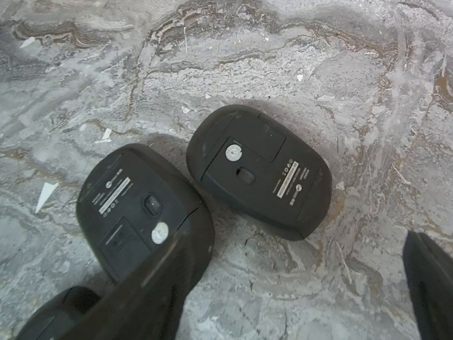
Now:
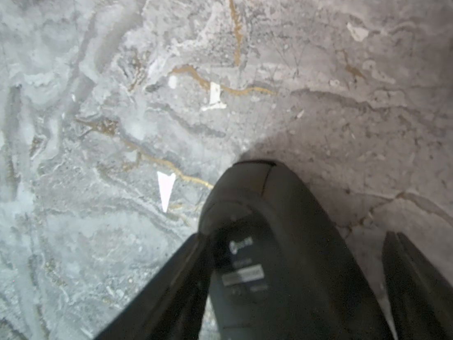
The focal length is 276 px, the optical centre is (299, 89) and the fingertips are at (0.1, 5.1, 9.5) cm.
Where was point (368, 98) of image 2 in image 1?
[184, 136]
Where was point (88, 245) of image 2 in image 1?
out of view
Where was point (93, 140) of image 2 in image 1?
[0, 163]
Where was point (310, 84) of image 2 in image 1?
[159, 130]
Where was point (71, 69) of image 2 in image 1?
[11, 118]
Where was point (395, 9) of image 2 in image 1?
[201, 102]
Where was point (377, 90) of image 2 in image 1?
[188, 133]
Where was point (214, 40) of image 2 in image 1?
[116, 108]
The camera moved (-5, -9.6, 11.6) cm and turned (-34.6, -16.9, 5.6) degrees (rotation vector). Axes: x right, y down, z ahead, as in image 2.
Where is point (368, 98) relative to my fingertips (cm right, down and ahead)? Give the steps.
In image 1: (184, 136)
Lens distortion: small
Corrected for the turn = (184, 136) rotated by (34.6, 16.9, -5.6) degrees = (265, -30)
Shift in y = -30 − 98 = -128 px
Pixels from centre = -30 − 89 = -119 px
Depth = (focal length × move down − pixels from centre × move ahead) / shift = (276 × (-9.6) − (-119) × 11.6) / (-128) = (-2649.6 − (-1380.4)) / (-128) = -1269.2 / (-128) = 9.9 cm
Right of the camera = (x − centre x) × depth / focal length = (368 − 299) × 9.9 / 276 = 2.5 cm
Down from the camera = (y − centre y) × depth / focal length = (98 − 89) × 9.9 / 276 = 0.3 cm
Offset = (right, down, depth) − fingertips = (2.5, 0.3, 9.9) − (0.1, 5.1, 9.5) = (2.4, -4.8, 0.4) cm
If I closed now, would that point be between the fingertips? no
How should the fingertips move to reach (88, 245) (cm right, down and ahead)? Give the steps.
In image 1: out of view, so can't triangulate
Estimated depth ≈ 14.7 cm
Right of the camera ≈ -11.3 cm
Down from the camera ≈ 7.7 cm
Offset = (right, down, depth) − fingertips = (-11.3, 7.7, 14.7) − (0.1, 5.1, 9.5) = (-11.4, 2.6, 5.2) cm
If I closed now, would that point be between the fingertips? no
